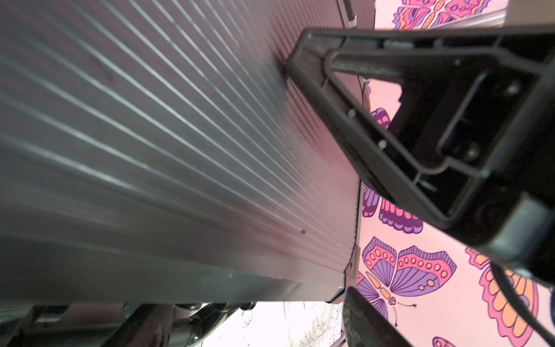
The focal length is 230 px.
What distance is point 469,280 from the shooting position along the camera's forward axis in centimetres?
49.2

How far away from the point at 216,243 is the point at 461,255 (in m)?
0.611

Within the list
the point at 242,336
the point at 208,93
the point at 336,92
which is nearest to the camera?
the point at 208,93

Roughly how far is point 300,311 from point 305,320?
0.085ft

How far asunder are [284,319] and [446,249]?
414mm

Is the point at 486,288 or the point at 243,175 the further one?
the point at 486,288

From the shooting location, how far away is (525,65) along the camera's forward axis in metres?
0.072

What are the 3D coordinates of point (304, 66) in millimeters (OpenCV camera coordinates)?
(9, -38, 86)

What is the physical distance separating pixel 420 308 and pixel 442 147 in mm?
575

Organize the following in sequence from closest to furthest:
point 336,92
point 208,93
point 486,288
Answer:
1. point 208,93
2. point 336,92
3. point 486,288

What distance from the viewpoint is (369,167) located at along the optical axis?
0.305 ft

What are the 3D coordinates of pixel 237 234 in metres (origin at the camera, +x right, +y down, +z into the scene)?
(-0.014, 0.019, 0.077)

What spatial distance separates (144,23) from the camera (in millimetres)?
49

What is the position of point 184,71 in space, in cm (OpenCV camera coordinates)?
(-2.5, -2.6, 5.9)

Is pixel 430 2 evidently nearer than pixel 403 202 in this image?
No

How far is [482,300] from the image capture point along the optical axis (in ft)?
1.556

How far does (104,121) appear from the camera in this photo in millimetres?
42

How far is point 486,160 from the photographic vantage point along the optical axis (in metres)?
0.075

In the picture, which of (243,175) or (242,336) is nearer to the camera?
(243,175)

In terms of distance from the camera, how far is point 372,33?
3.26 inches

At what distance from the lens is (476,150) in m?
0.078

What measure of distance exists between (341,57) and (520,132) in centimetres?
5.8

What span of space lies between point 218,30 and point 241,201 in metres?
0.052
